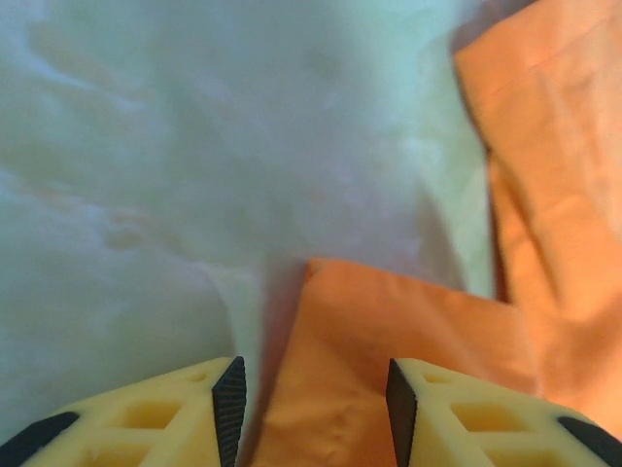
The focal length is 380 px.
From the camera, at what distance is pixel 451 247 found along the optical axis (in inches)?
5.87

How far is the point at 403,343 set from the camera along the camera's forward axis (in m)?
0.10

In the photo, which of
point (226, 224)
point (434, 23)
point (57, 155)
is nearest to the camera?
point (57, 155)

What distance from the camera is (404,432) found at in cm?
7.8

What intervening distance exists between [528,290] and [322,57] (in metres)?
0.12

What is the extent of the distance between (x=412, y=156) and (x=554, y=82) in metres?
0.05

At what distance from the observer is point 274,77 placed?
9.9 centimetres

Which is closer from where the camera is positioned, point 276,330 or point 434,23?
point 276,330

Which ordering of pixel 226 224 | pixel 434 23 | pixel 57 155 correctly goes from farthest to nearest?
pixel 434 23
pixel 226 224
pixel 57 155

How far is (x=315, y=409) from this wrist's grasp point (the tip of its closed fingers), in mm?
17

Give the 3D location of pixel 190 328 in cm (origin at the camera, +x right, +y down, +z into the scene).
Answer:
(-2.9, 2.3, 9.3)

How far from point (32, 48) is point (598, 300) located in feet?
0.59

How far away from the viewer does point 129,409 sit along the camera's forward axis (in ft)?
0.22

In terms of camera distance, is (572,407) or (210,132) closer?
(210,132)

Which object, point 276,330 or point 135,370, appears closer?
point 135,370

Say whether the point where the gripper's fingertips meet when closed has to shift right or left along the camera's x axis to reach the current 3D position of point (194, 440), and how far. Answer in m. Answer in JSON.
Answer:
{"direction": "left", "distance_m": 0.019}

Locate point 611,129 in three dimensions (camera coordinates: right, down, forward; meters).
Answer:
(0.114, -0.039, 0.144)

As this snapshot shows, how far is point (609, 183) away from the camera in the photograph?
0.14 m

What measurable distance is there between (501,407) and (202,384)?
0.06m

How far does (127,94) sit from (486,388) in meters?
0.09

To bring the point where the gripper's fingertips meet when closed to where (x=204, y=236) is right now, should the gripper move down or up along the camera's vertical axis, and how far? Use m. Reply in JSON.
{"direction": "up", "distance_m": 0.029}

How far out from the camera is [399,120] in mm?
127

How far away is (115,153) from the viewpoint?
0.264 feet

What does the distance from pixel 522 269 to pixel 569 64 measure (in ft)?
0.25

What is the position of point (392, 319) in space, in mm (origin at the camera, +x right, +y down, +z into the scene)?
(22, 24, 104)

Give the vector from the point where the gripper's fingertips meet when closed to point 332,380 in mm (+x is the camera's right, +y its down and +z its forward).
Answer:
(5, 10, 7)

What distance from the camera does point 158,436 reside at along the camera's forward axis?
0.06 metres
